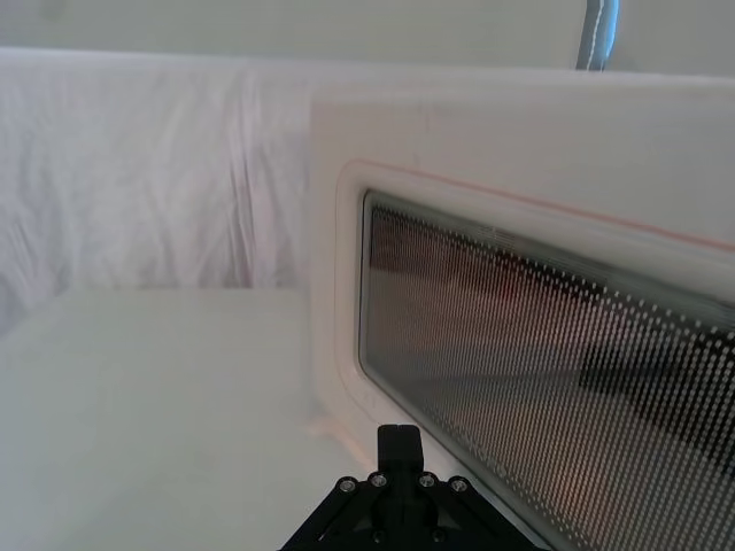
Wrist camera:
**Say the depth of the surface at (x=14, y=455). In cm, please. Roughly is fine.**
34 cm

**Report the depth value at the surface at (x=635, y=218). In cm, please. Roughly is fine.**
14 cm

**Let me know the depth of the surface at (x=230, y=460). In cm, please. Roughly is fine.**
34 cm

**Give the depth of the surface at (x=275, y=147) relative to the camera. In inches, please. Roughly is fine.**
26 in

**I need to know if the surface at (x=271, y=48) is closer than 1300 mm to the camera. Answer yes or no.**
Yes

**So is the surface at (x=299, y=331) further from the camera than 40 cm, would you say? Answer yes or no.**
Yes

